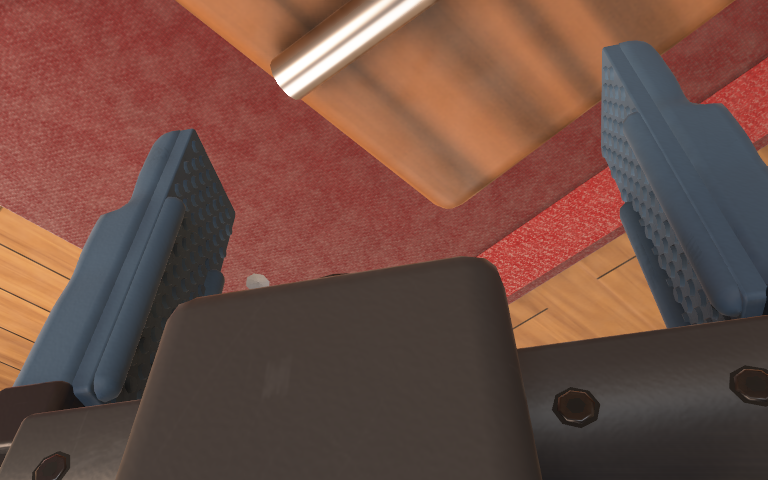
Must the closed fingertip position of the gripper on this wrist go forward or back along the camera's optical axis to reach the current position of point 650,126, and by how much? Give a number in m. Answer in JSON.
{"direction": "back", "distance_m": 0.040}

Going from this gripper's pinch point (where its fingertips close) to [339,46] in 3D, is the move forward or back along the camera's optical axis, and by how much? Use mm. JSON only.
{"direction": "forward", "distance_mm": 97}

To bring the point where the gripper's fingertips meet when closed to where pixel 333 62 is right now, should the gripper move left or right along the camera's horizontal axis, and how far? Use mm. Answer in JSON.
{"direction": "left", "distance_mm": 24}

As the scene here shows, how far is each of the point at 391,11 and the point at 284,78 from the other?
52mm

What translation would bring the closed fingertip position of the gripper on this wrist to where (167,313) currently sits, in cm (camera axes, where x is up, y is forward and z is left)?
(-3.9, -3.0, 4.7)

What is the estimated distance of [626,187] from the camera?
139mm

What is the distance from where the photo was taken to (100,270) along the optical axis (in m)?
0.119

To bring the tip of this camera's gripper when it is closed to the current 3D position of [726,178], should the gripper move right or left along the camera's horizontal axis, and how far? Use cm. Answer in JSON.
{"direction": "right", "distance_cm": 5.0}

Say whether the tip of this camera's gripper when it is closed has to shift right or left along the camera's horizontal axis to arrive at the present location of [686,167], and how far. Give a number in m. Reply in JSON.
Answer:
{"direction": "right", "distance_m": 0.046}

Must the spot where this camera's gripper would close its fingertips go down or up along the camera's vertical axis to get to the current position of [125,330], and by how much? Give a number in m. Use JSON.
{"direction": "down", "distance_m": 0.040}

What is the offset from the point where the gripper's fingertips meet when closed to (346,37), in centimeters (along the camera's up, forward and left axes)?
(5.4, 9.4, 1.9)

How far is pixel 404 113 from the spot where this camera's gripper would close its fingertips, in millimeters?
144

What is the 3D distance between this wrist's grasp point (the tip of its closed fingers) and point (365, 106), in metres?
0.143

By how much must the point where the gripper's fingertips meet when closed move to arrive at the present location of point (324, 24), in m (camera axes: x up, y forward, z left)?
(0.061, 0.098, 0.028)

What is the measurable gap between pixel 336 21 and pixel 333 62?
0.016 metres

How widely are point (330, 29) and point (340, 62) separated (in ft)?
0.044

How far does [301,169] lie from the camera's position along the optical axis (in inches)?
45.73

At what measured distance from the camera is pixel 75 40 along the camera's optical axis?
0.996m

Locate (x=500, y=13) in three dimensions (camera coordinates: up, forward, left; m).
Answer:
(0.093, 0.264, -0.048)

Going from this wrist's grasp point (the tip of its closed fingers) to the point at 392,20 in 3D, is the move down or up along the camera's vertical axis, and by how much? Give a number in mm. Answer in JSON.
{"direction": "up", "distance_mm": 60}
